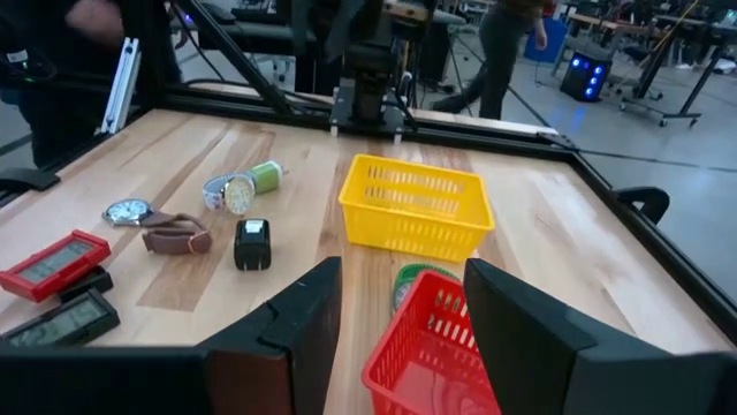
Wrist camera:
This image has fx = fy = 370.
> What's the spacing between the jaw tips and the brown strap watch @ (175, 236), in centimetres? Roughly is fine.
Roughly 30 centimetres.
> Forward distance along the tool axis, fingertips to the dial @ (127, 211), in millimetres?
Around 262 millimetres to go.
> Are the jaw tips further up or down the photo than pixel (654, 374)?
The jaw tips are further up in the photo.
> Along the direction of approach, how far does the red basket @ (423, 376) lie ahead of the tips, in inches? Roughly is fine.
The red basket @ (423, 376): 5 inches.
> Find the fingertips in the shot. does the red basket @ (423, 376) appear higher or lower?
The red basket @ (423, 376) is lower in the shot.
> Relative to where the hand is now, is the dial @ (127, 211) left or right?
Left, as far as I can tell.
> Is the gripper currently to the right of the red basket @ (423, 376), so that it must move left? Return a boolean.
False
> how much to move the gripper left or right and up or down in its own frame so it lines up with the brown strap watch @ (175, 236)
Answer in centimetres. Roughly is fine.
It's 19 centimetres to the left and 9 centimetres down in the gripper's frame.
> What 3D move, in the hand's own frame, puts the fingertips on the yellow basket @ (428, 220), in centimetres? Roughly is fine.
The hand-frame displacement from the fingertips to the yellow basket @ (428, 220) is 5 centimetres to the right, 8 centimetres down and 24 centimetres forward.
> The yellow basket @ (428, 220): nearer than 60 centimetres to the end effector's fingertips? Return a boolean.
True
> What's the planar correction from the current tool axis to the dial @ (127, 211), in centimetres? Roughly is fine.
To center the dial @ (127, 211) on the tool axis, the gripper moves 26 centimetres to the left and 8 centimetres down.
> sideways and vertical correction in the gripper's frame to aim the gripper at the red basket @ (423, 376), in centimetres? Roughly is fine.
In the gripper's own frame, pointing the fingers straight at the red basket @ (423, 376) calls for a shift of 3 centimetres to the right and 16 centimetres down.
